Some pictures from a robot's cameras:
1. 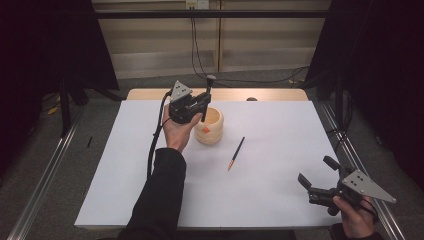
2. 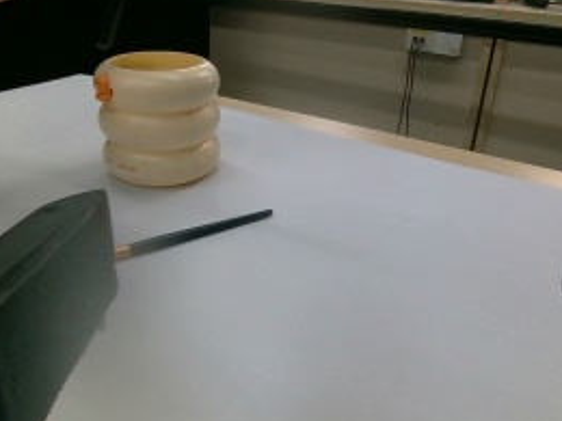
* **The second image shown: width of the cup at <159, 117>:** 95mm
